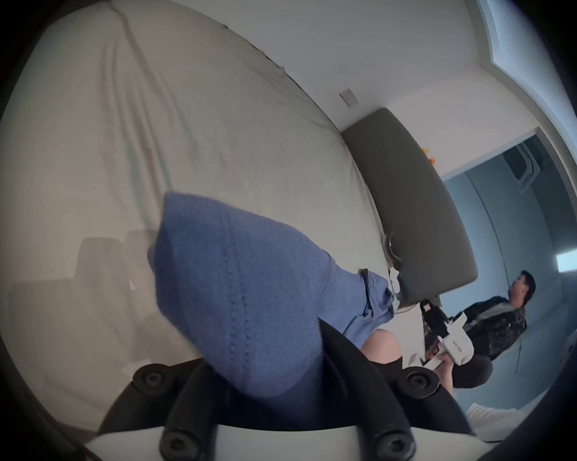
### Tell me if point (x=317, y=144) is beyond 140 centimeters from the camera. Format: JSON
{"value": false}

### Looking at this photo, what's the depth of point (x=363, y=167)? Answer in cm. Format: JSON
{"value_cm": 122.2}

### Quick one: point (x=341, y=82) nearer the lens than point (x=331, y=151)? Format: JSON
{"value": false}

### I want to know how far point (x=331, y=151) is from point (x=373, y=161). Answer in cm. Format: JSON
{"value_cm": 56.8}

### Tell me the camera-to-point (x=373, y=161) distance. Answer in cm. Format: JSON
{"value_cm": 116.7}

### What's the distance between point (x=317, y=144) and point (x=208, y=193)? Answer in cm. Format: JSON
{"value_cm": 57.6}

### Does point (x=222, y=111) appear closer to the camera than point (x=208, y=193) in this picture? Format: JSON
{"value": false}

